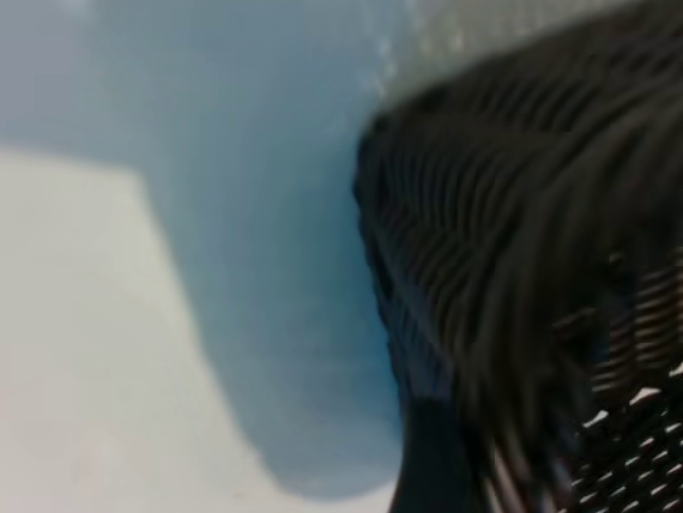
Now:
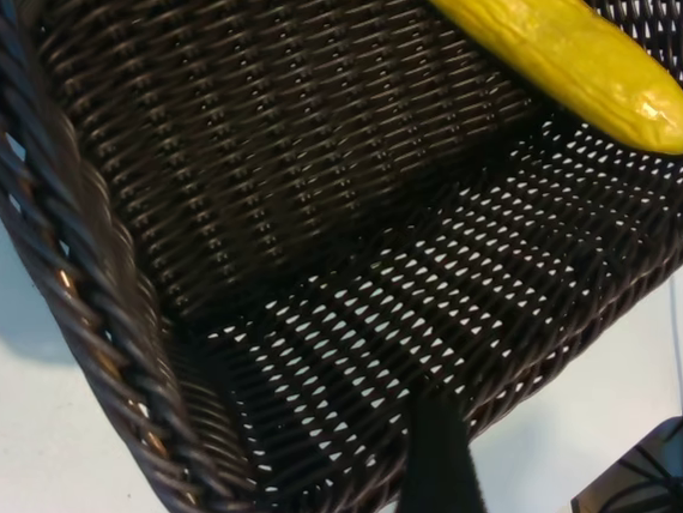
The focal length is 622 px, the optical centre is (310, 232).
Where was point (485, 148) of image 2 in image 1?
out of view
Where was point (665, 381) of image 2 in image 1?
out of view
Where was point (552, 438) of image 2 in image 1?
out of view
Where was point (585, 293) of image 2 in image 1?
out of view
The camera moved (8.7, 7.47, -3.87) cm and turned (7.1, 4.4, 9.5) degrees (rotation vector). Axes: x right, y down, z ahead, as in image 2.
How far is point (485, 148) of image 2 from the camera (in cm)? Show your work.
Same point in image 1: out of view, so can't triangulate
Depth by eye ≈ 29.3 cm
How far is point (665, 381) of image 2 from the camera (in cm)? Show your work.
Same point in image 1: out of view, so can't triangulate
Depth by eye ≈ 47.6 cm
